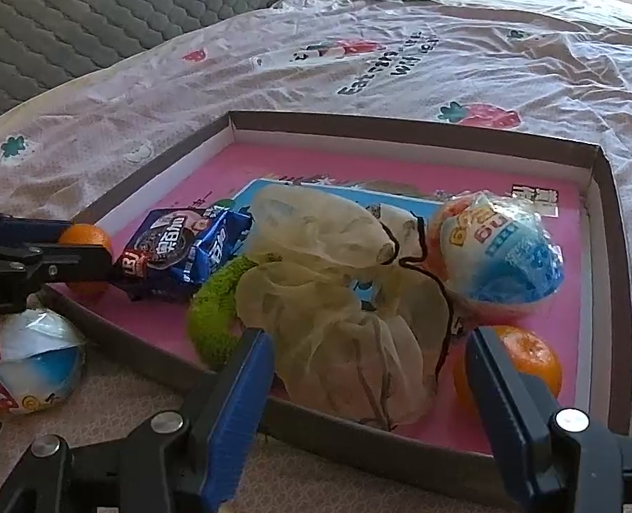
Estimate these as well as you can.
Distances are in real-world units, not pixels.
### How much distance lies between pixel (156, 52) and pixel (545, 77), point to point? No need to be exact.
64 cm

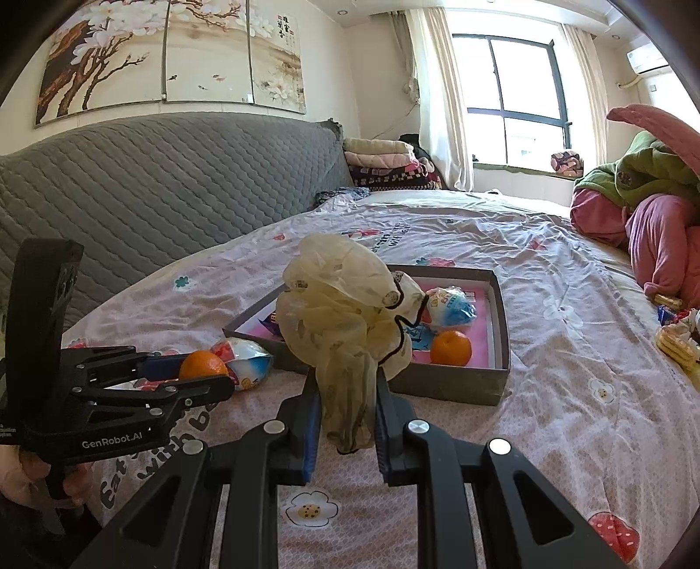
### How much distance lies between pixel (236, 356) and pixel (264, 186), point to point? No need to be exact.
107 cm

